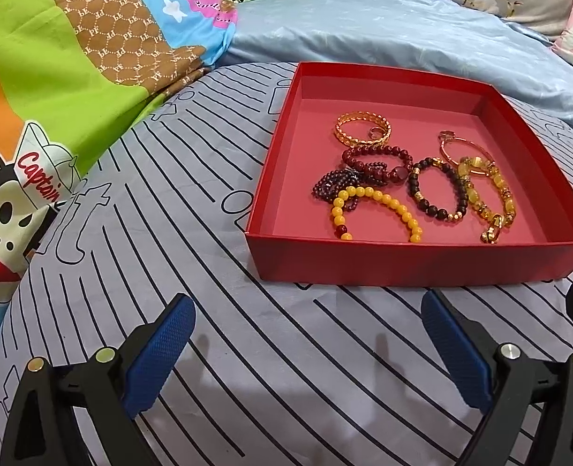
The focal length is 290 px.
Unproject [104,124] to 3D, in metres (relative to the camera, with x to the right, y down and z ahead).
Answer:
(-0.223, -0.125, 0.281)

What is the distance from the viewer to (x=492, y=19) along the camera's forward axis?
2.098ft

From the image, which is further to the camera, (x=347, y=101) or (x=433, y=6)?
(x=433, y=6)

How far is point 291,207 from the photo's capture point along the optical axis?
8.37 inches

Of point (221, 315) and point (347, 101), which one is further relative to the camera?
point (347, 101)

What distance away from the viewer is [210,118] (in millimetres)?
307

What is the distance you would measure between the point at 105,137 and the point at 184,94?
0.435ft

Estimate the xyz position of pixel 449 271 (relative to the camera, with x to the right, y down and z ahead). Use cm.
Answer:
(9.4, 2.4, 14.7)

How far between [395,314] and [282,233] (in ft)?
0.30

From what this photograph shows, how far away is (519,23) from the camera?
65.2cm

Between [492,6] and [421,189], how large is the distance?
4.073 feet

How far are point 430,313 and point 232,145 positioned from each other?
0.23 metres

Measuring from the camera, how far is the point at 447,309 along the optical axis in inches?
3.46

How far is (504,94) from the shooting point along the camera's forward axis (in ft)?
1.19

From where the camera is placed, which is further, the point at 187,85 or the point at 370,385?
the point at 187,85

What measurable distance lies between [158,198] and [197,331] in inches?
4.95

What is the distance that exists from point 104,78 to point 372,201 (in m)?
0.38

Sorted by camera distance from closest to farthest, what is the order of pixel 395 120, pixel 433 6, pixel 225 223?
pixel 225 223
pixel 395 120
pixel 433 6

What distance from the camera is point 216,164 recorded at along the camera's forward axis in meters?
0.25

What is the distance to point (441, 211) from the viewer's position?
0.629ft

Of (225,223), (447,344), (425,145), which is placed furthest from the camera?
(425,145)

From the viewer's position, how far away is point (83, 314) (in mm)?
167

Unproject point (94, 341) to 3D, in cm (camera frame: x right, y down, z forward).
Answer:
(-13.2, 7.7, 15.6)
